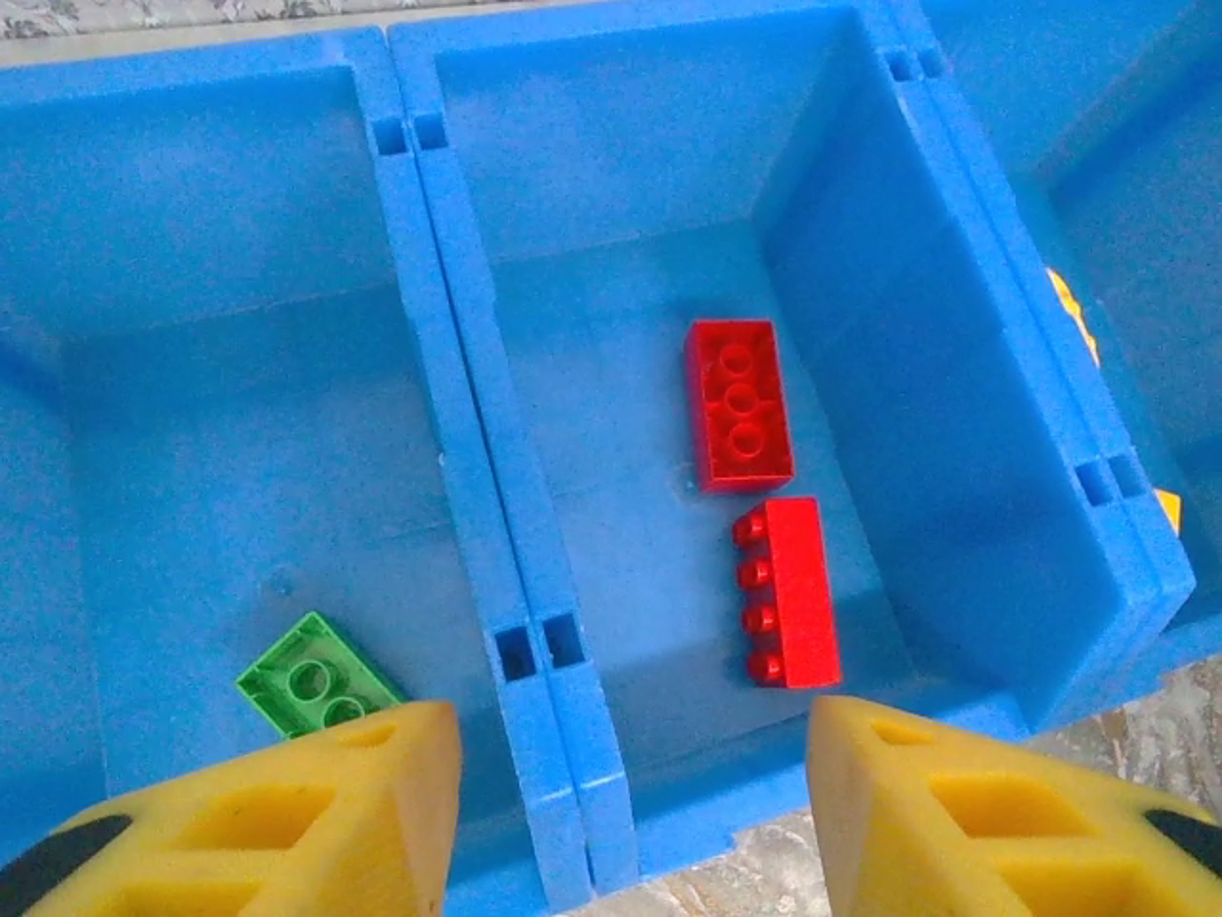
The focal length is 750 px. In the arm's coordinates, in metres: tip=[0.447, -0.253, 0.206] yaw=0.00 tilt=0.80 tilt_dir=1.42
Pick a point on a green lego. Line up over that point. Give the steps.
Green lego: pixel (312, 682)
Going straight down, the gripper lands at: (579, 735)
Error right in the picture ≈ -0.078 m
Error up in the picture ≈ 0.014 m
Picture right, in the arm's axes = (cos(yaw), sin(yaw)) = (cos(0.00), sin(0.00)) = (1.000, 0.000)
Picture up, in the arm's axes = (-sin(yaw), cos(yaw)) = (0.000, 1.000)
Move = error right * picture right + error up * picture up = -0.078 * (1.000, 0.000) + 0.014 * (0.000, 1.000) = (-0.078, 0.014) m
Target = tip + move = (0.447, -0.253) + (-0.078, 0.014) = (0.369, -0.239) m
Distance to move = sqrt((-0.078)^2 + 0.014^2) = 0.079 m
Lined up before the move (within 0.02 m)? 0.079 >= 0.02, so no
